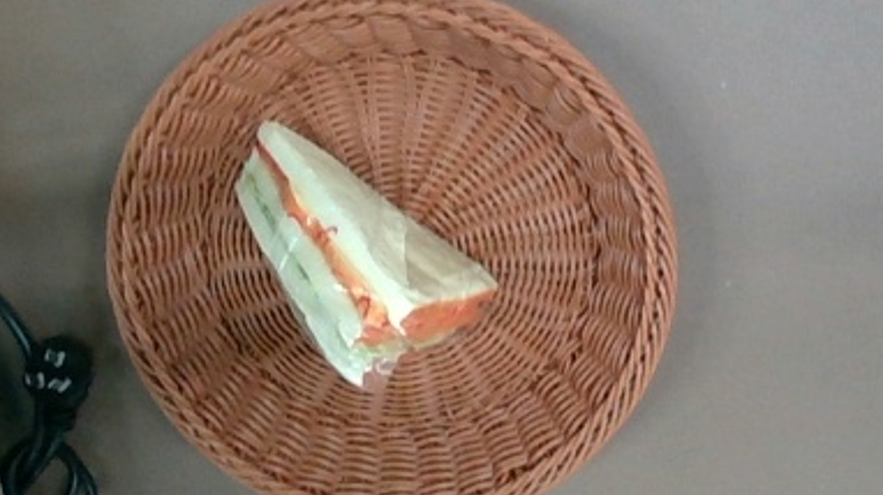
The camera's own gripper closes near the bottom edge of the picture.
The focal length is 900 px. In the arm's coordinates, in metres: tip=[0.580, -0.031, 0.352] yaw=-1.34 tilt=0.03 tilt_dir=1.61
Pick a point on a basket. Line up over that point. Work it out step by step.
Basket: at (463, 107)
Spot straight below the gripper: (490, 197)
Offset right in the image ~ -0.013 m
Offset up in the image ~ 0.049 m
Image right, in the arm's axes = (cos(yaw), sin(yaw)) = (cos(-1.34), sin(-1.34)) = (0.229, -0.973)
Image up, in the arm's axes = (-sin(yaw), cos(yaw)) = (0.973, 0.229)
Move = offset right * image right + offset up * image up = -0.013 * (0.229, -0.973) + 0.049 * (0.973, 0.229) = (0.045, 0.024) m
New position = tip + move = (0.580, -0.031) + (0.045, 0.024) = (0.625, -0.007) m
Length of the move = sqrt(0.045**2 + 0.024**2) = 0.051 m
Lined up to begin with (within 0.02 m)? 0.051 >= 0.02, so no
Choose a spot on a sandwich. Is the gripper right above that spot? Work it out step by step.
Sandwich: at (377, 285)
Spot straight below the gripper: (490, 197)
Offset right in the image ~ -0.051 m
Offset up in the image ~ -0.030 m
Image right, in the arm's axes = (cos(yaw), sin(yaw)) = (cos(-1.34), sin(-1.34)) = (0.229, -0.973)
Image up, in the arm's axes = (-sin(yaw), cos(yaw)) = (0.973, 0.229)
Move = offset right * image right + offset up * image up = -0.051 * (0.229, -0.973) + (-0.030) * (0.973, 0.229) = (-0.041, 0.043) m
New position = tip + move = (0.580, -0.031) + (-0.041, 0.043) = (0.539, 0.012) m
Length of the move = sqrt((-0.041)**2 + 0.043**2) = 0.059 m
Lined up (within 0.02 m)? 0.059 >= 0.02, so no
